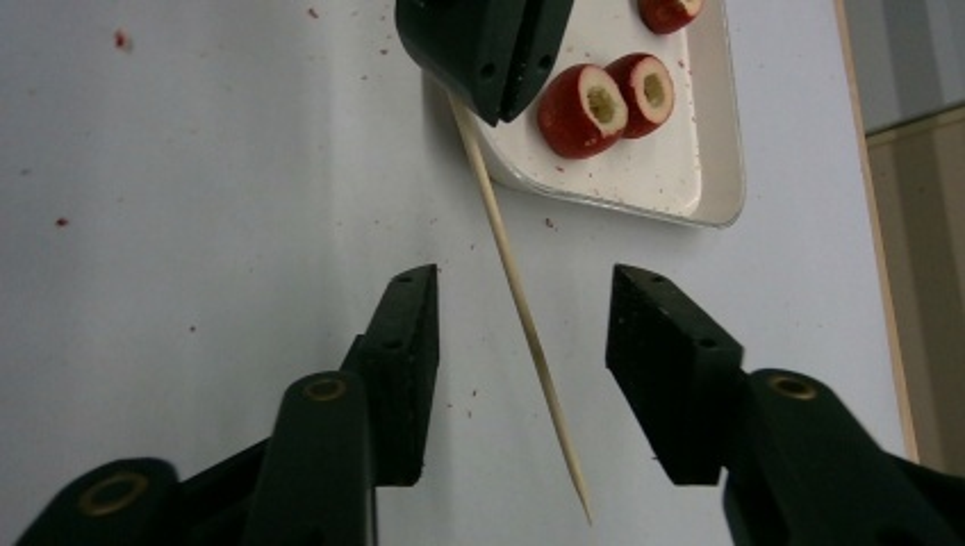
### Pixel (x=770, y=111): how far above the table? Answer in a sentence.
It's 0.0 cm up.

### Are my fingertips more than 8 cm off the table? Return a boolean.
False.

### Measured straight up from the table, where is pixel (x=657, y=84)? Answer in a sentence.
Its height is 2.1 cm.

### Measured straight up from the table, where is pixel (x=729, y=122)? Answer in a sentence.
It's 1.6 cm up.

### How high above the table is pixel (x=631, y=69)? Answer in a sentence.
Its height is 2.2 cm.

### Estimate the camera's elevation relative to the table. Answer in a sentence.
It's 12.7 cm up.

